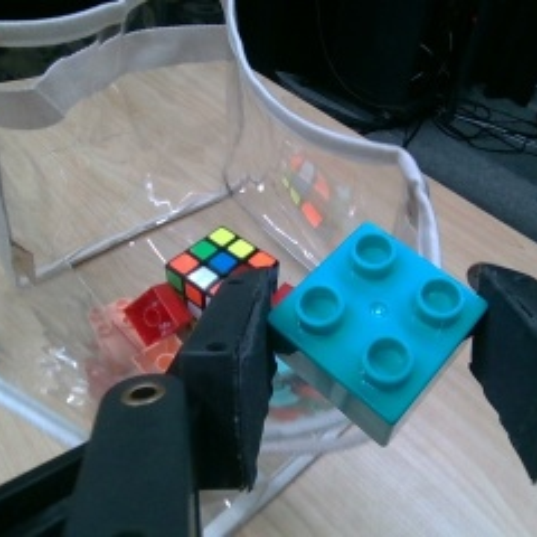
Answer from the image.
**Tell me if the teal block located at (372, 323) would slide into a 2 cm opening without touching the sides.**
no

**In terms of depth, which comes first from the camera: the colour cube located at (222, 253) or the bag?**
the bag

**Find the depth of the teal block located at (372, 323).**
about 9.0 cm

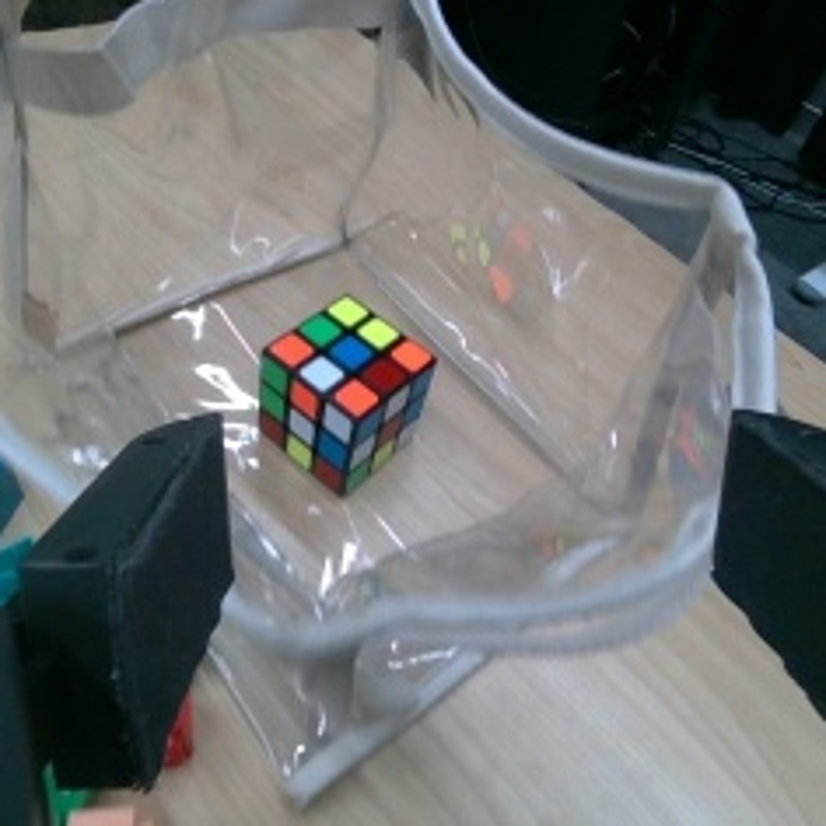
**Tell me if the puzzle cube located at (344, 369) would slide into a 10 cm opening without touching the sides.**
yes

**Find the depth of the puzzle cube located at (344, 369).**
about 32.6 cm

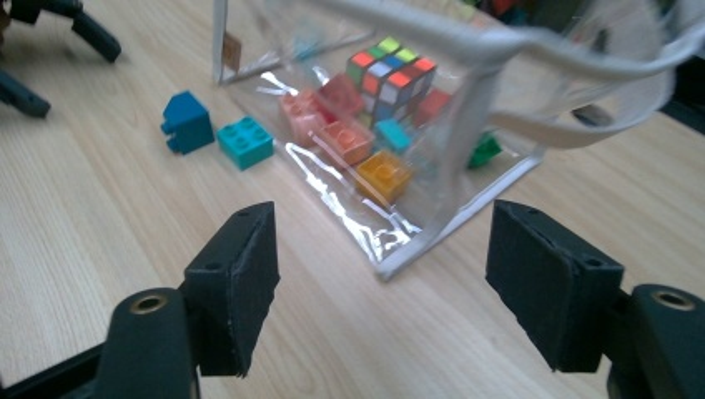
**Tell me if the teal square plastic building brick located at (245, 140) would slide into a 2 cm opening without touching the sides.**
no

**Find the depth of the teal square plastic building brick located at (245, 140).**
about 27.3 cm

